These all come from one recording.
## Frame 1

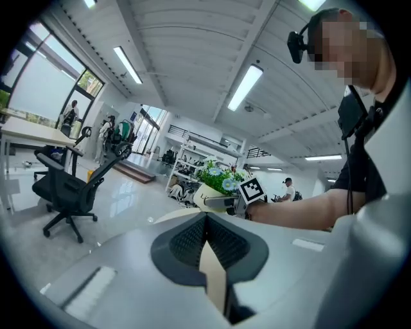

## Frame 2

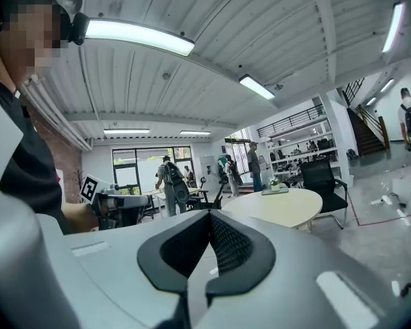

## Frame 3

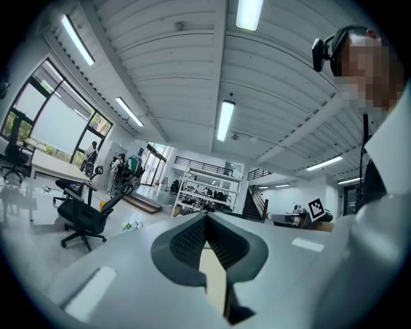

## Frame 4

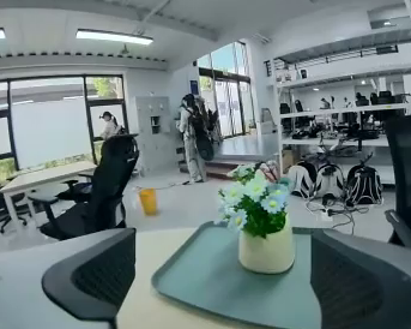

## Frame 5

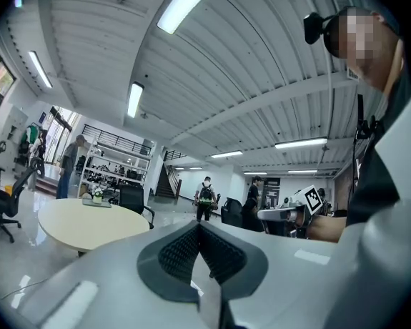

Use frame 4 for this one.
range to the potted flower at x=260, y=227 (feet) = 0.9
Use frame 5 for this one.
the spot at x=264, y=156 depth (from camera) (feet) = 13.4
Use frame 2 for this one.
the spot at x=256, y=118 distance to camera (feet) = 12.9
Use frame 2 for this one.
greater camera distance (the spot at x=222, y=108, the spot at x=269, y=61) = spot at x=222, y=108
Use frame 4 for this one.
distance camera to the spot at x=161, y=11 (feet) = 7.2
